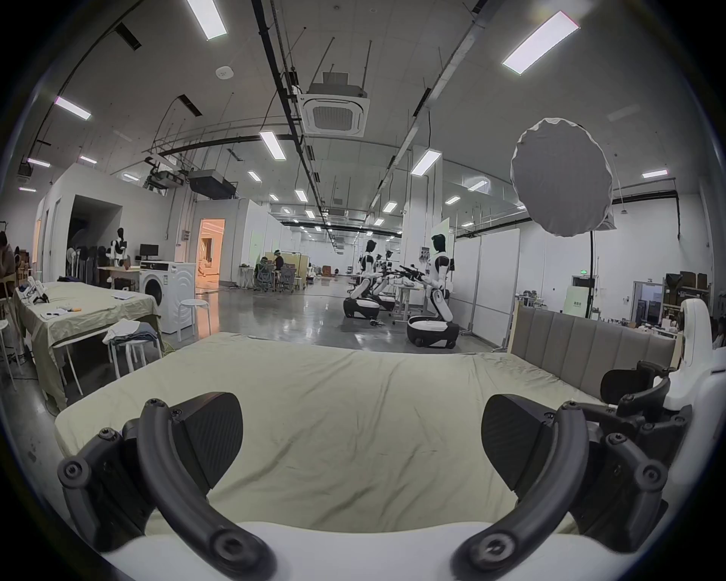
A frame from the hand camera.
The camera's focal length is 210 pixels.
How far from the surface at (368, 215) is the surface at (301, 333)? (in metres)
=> ~6.842 metres
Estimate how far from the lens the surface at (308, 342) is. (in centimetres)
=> ~270.5 centimetres
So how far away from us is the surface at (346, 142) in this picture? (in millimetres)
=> ~6254 millimetres
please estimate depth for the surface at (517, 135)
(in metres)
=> ~3.775 metres
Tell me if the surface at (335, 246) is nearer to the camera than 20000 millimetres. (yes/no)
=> yes
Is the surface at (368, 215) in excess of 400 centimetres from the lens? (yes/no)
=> yes
